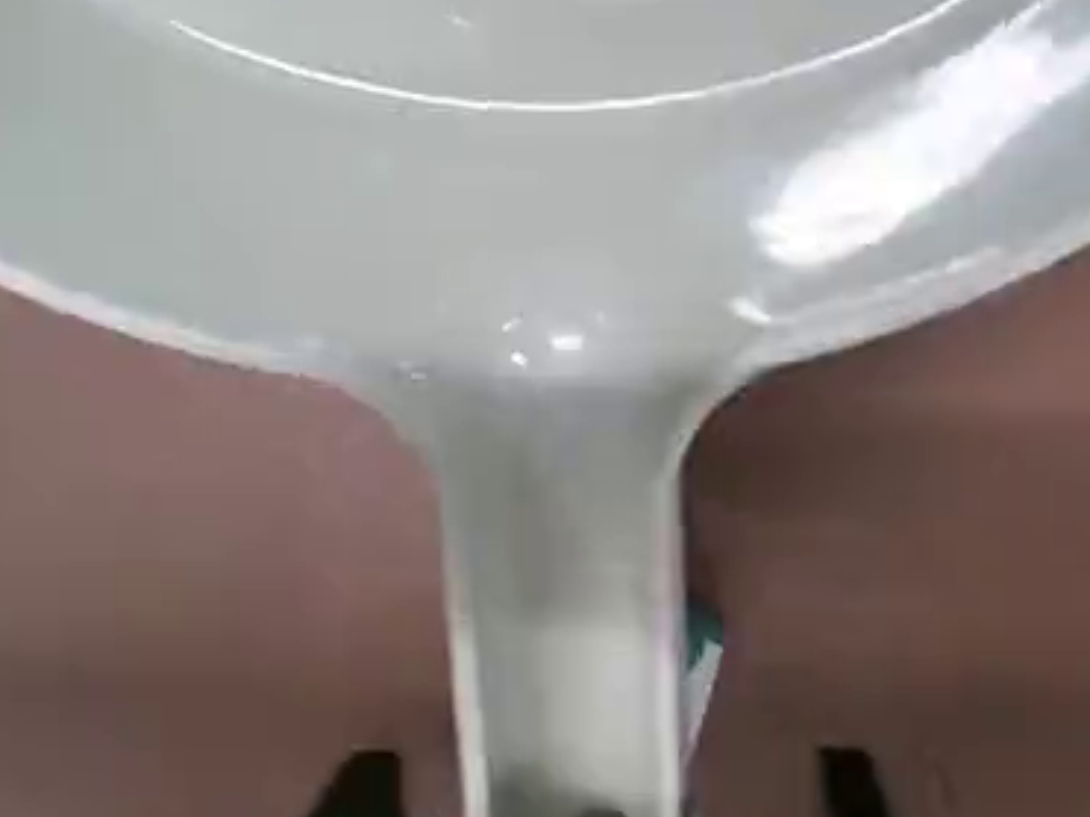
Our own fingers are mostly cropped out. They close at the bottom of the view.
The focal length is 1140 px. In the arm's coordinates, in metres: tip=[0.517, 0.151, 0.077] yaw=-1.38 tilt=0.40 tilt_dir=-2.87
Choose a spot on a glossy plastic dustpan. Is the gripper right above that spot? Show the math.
Glossy plastic dustpan: pixel (621, 66)
Where the gripper would land: (618, 704)
Offset right in the image ≈ 0.002 m
Offset up in the image ≈ 0.081 m
Image right, in the arm's axes = (cos(yaw), sin(yaw)) = (cos(-1.38), sin(-1.38)) = (0.190, -0.982)
Image up, in the arm's axes = (-sin(yaw), cos(yaw)) = (0.982, 0.190)
Move = offset right · image right + offset up · image up = 0.002 · (0.190, -0.982) + 0.081 · (0.982, 0.190) = (0.080, 0.013) m
Target = tip + move = (0.517, 0.151) + (0.080, 0.013) = (0.597, 0.164) m
Distance to move = √(0.080² + 0.013²) = 0.081 m
Lined up (within 0.02 m)? 0.081 ≥ 0.02, so no
